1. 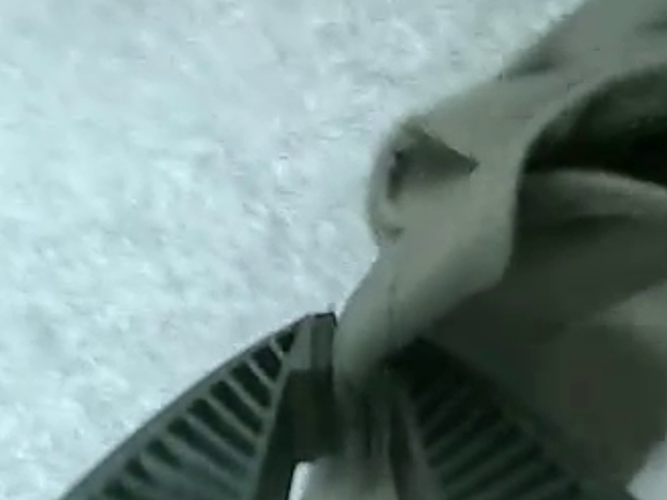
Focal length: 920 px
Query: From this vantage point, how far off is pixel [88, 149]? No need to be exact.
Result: 41 cm
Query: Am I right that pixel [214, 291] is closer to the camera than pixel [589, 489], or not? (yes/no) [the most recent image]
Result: no
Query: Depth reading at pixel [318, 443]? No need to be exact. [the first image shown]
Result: 13 cm
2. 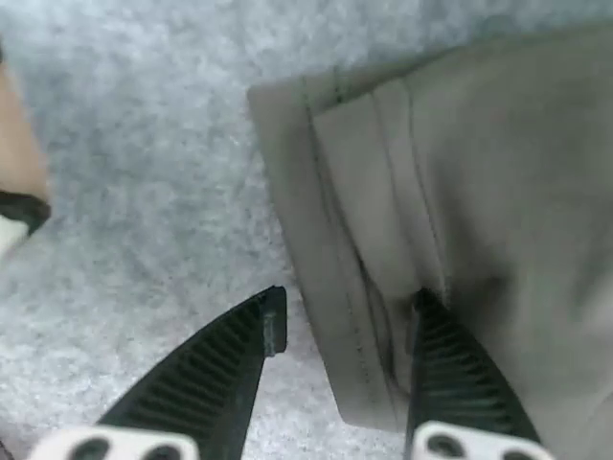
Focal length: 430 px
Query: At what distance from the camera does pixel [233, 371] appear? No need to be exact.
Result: 9 cm
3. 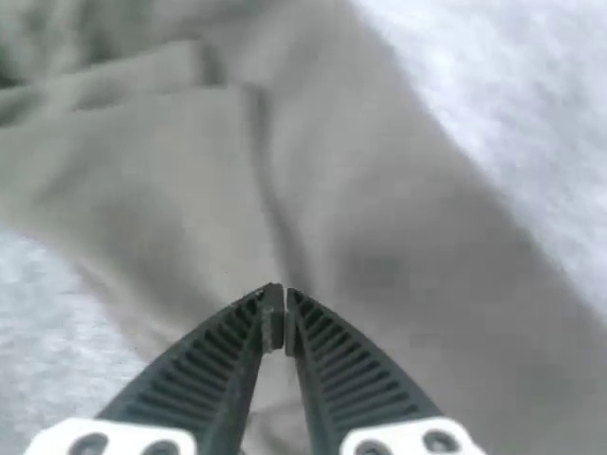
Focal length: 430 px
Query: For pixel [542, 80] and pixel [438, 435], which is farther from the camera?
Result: pixel [542, 80]
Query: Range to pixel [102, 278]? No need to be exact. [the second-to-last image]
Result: 13 cm
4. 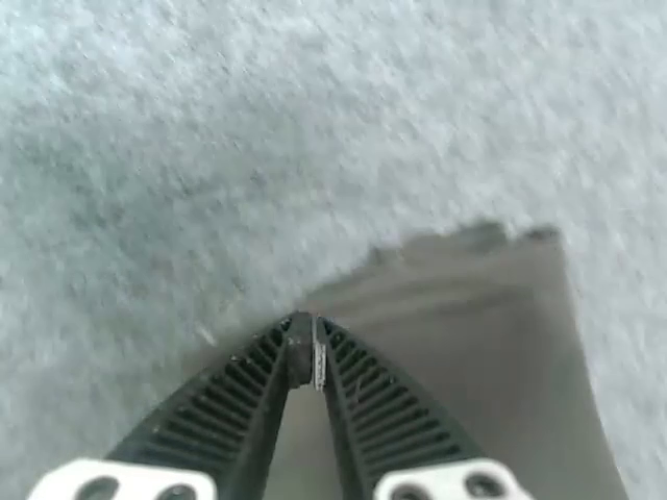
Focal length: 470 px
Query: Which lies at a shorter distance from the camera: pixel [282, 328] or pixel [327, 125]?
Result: pixel [282, 328]
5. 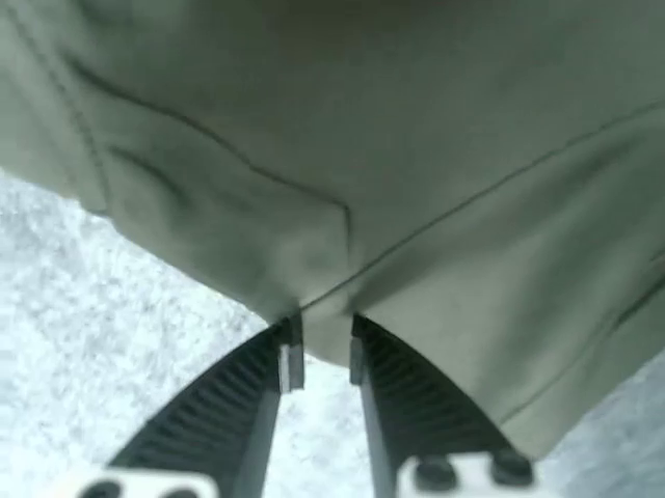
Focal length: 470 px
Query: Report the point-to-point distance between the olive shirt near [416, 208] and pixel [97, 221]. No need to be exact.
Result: 8 cm
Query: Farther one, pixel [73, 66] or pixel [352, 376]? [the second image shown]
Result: pixel [352, 376]
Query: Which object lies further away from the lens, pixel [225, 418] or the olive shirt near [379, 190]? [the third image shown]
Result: the olive shirt near [379, 190]
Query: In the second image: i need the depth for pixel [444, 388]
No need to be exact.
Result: 9 cm
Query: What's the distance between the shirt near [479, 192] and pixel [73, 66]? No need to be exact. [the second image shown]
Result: 10 cm
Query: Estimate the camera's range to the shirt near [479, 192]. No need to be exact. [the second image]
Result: 10 cm
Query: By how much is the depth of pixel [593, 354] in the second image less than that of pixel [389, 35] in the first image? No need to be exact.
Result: 21 cm
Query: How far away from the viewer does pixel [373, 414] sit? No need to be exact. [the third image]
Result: 8 cm
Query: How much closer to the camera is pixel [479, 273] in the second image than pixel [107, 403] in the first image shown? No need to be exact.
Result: 27 cm
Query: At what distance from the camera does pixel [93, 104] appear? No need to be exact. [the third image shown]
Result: 15 cm
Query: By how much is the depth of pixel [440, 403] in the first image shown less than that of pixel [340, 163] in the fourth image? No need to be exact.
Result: 10 cm
